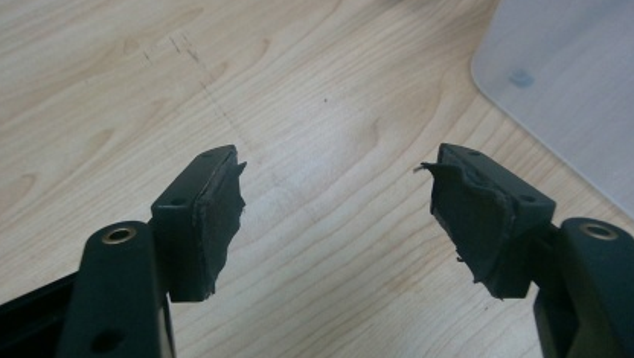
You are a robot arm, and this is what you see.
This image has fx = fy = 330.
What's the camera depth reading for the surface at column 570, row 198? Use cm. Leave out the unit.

17.6

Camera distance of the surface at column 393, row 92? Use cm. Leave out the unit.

20.6

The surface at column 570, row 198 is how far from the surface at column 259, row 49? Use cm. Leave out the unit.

20.6

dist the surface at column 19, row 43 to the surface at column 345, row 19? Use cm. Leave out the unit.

23.6

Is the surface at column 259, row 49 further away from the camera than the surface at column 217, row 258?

Yes.

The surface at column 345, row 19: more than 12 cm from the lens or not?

Yes.

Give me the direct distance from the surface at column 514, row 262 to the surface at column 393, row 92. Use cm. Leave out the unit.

14.8

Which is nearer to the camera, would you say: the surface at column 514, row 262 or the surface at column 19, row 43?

surface at column 514, row 262

